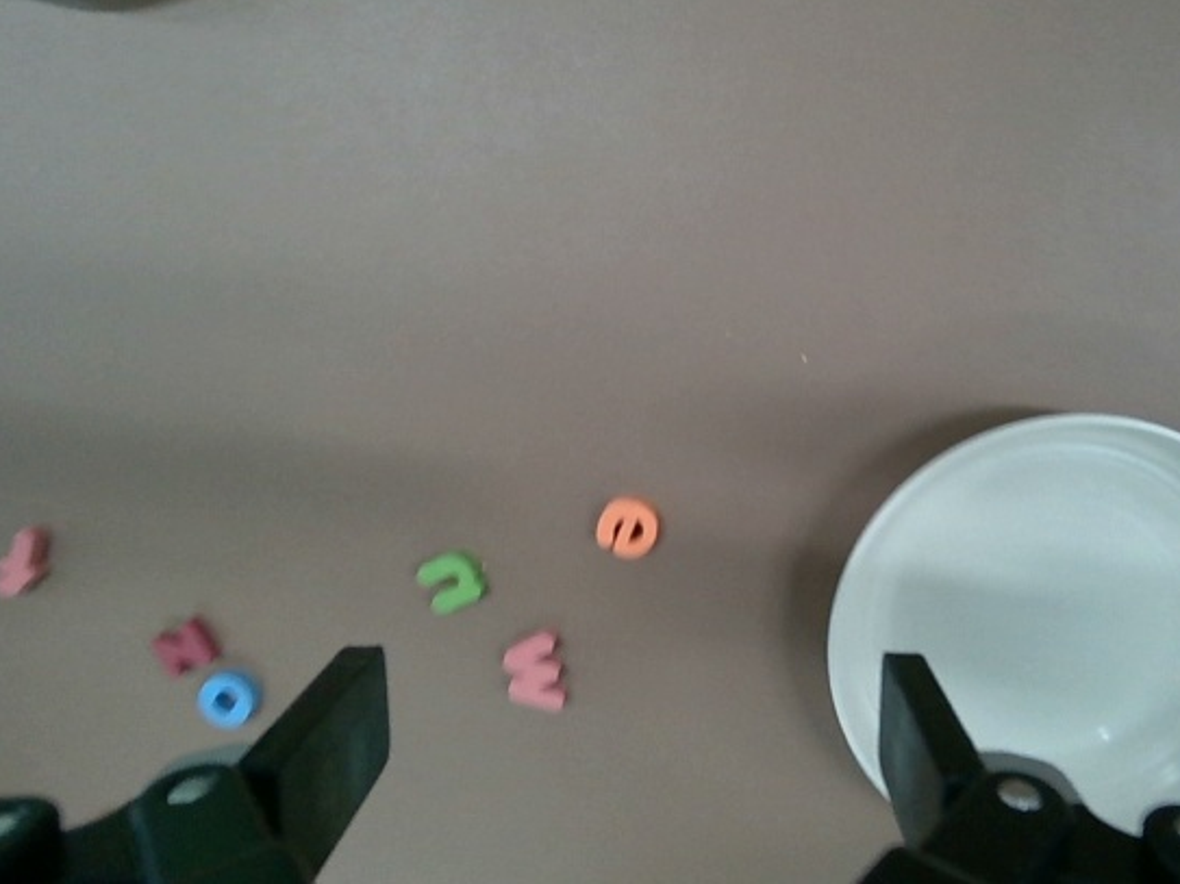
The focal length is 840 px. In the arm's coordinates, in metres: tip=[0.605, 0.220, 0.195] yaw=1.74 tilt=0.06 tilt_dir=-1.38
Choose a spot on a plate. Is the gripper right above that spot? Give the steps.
Plate: at (1105, 591)
Going straight down, the gripper lands at: (697, 448)
Gap right in the picture ≈ 0.175 m
Gap up in the picture ≈ -0.061 m
Picture right, in the arm's axes = (cos(yaw), sin(yaw)) = (cos(1.74), sin(1.74)) = (-0.168, 0.986)
Picture up, in the arm's axes = (-sin(yaw), cos(yaw)) = (-0.986, -0.168)
Move = gap right × picture right + gap up × picture up = 0.175 × (-0.168, 0.986) + (-0.061) × (-0.986, -0.168) = (0.031, 0.183) m
Goal = tip + move = (0.605, 0.220) + (0.031, 0.183) = (0.636, 0.403) m
Length of the move = √(0.031² + 0.183²) = 0.186 m
Lined up (within 0.02 m)? 0.186 ≥ 0.02, so no
